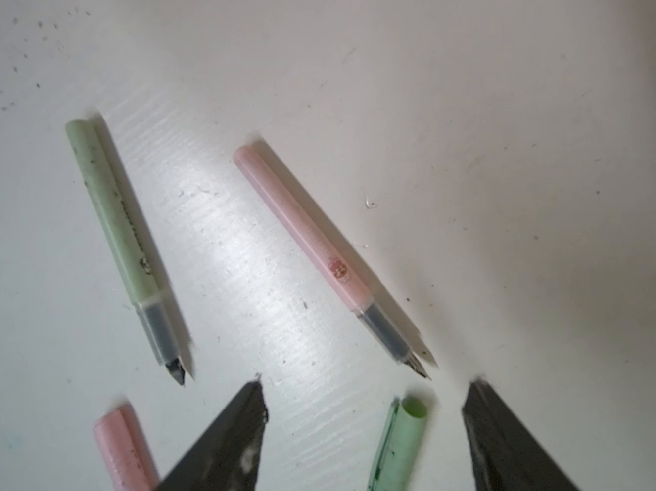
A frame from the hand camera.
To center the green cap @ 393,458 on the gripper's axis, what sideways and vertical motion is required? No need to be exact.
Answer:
right: 0.01 metres, down: 0.07 metres
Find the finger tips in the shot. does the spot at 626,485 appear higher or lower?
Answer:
lower
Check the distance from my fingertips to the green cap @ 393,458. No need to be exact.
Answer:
0.08 metres
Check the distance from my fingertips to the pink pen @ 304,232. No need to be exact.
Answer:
0.07 metres
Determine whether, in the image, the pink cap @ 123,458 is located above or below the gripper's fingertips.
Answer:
below
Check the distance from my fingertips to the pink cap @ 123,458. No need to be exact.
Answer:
0.16 metres
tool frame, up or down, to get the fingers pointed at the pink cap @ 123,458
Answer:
down
